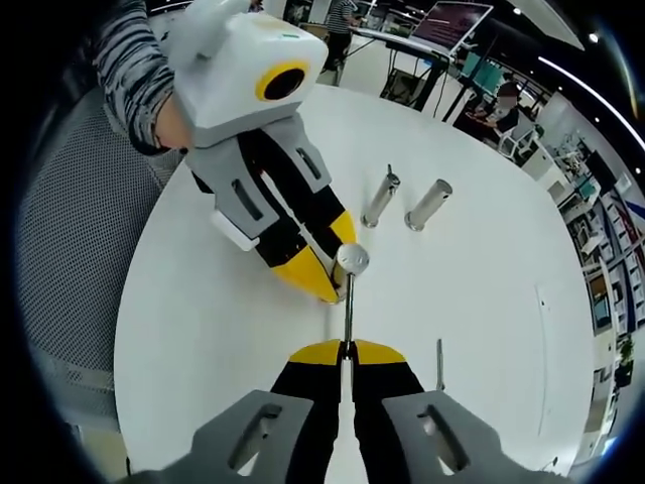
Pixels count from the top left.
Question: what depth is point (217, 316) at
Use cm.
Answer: 14.3 centimeters

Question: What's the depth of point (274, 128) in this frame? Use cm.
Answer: 12.1 centimeters

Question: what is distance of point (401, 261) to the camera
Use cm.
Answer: 20.4 centimeters

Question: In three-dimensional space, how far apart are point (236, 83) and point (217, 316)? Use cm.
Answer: 15.5 centimeters

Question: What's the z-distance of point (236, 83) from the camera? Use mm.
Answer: 61 millimeters

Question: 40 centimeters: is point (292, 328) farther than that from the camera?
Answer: No

